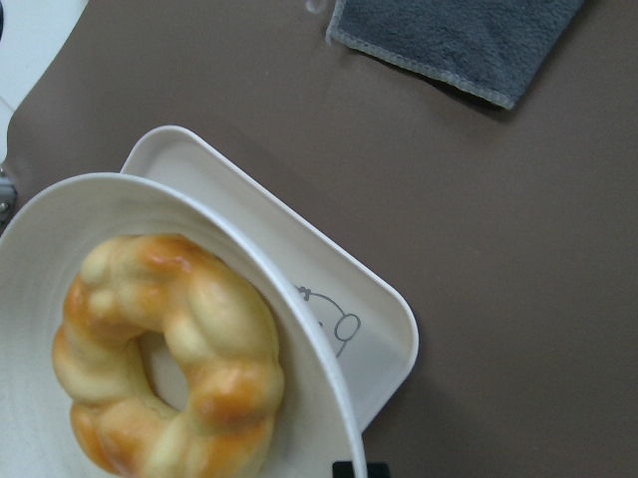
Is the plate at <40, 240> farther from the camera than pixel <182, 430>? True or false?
True.
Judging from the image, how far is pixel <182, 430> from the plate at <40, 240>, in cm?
10.6
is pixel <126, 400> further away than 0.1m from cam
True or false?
True.
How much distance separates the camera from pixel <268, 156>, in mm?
292
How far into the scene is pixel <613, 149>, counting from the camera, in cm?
23.3
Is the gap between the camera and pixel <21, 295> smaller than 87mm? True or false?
False.
